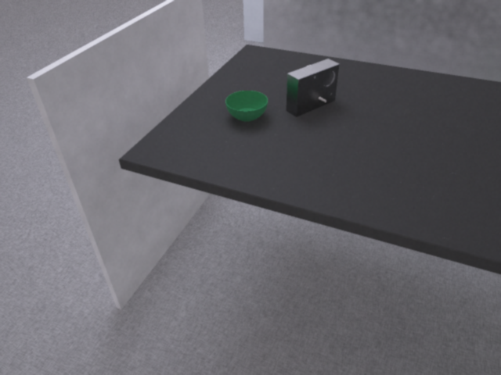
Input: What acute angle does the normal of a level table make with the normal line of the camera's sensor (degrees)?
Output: 50°
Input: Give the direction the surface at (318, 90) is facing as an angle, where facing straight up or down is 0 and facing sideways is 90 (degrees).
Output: 90°
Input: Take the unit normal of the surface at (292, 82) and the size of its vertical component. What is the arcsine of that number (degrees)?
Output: 0°
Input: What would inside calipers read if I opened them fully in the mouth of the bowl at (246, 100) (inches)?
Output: 4.1 inches
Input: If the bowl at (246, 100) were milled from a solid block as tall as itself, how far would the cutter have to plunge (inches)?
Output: 1.6 inches
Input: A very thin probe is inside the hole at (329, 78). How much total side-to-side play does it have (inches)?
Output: 1.6 inches
